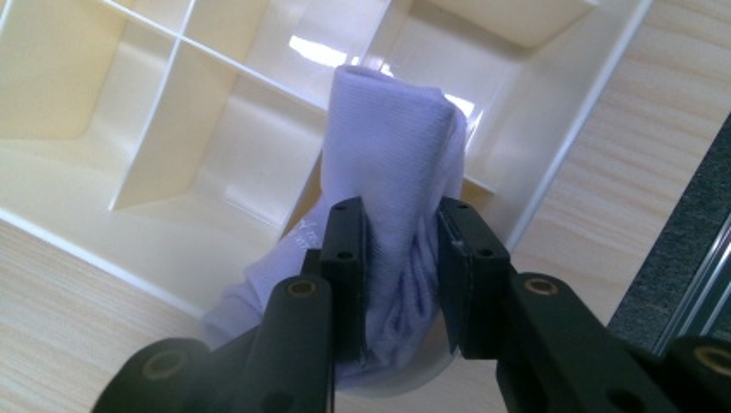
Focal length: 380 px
Operator: Distance between the cloth at (392,155) and the tray at (174,197) please
(Unit: inches) No need to be exact. Spell it out.
Robot: Five inches
Operator: Distance between pixel (316,45) and pixel (183,241) please
(Unit: inches) No need to be exact. Spell it out.
Robot: Four inches
Operator: Distance between pixel (533,277) and pixel (681,303) please
(Unit: inches) No need to be exact. Spell it out.
Robot: Forty inches
Operator: Distance between pixel (707,88) and pixel (585,293) please
(Unit: inches) No need to be exact. Spell it out.
Robot: Four inches
Operator: Depth comparison between the cloth at (392,155) and the tray at (174,197): which is farther?
Robot: The tray
